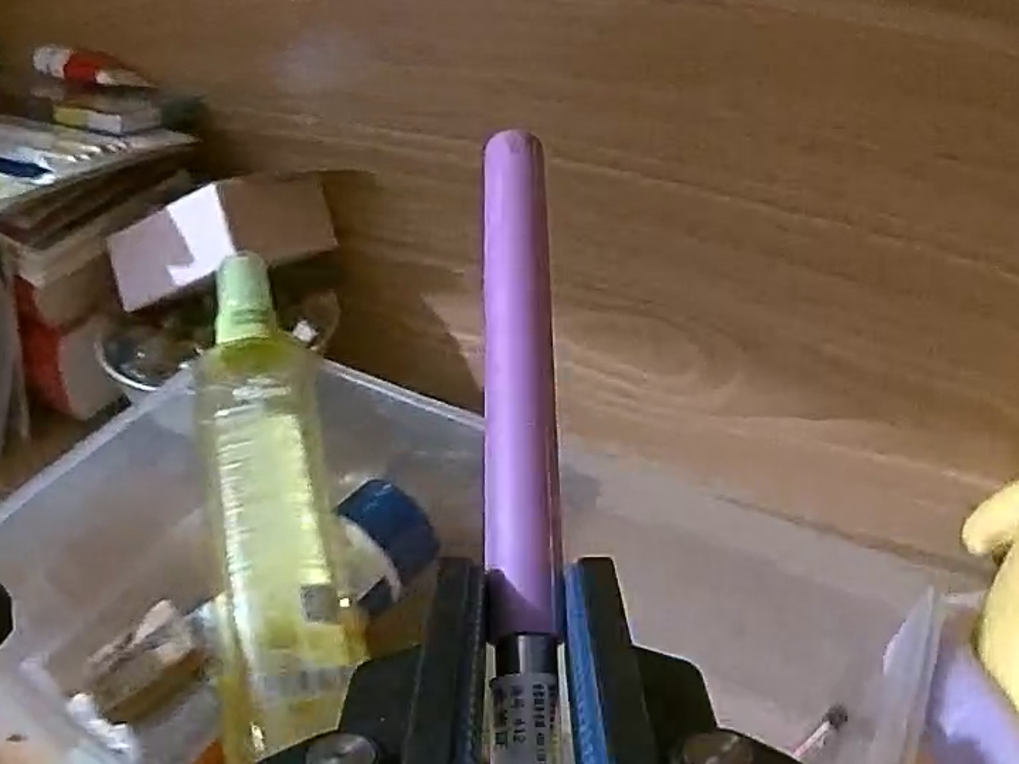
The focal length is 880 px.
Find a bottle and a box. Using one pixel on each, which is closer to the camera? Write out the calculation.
Bottle: pixel (286, 628), depth ≈ 22.5 cm
Box: pixel (279, 218), depth ≈ 35.1 cm
Comparison: 22.5 < 35.1
Answer: bottle
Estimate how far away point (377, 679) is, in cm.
9.7
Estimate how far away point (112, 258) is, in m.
0.35
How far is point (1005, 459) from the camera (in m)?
0.30
